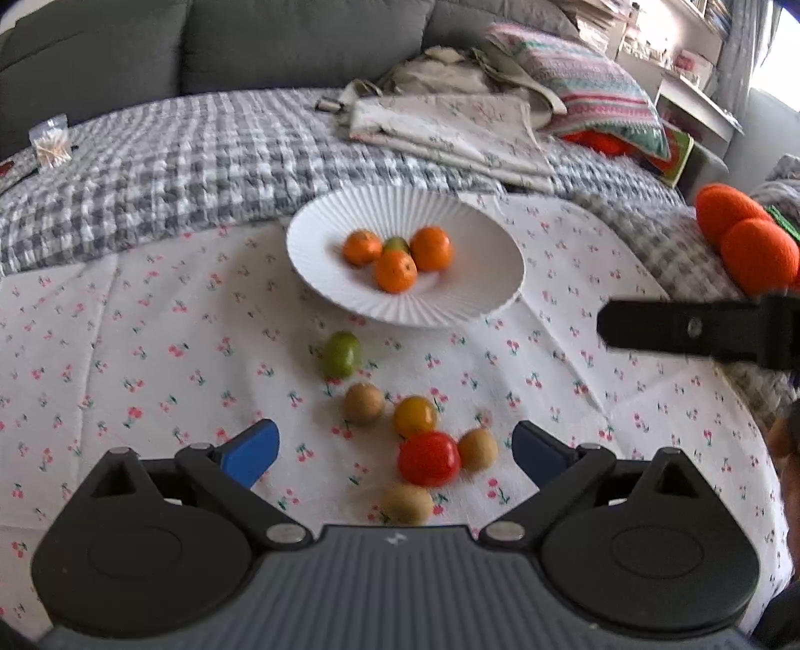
(1) Edge to edge, how wide is the green fruit @ (343, 348)?
[1] 0.3 in [2] 0.6 in [3] 1.0 in
Solution: 3
(2) Quick check: how far is the green fruit @ (343, 348) from the white ribbed bowl @ (484, 276)?
[1] 5.9 in [2] 8.4 in
Solution: 1
(3) Say how far the small tan fruit @ (479, 445) is from the cherry-print cloth @ (156, 348).
[1] 30.5 in [2] 5.7 in [3] 17.5 in [4] 10.0 in
Solution: 4
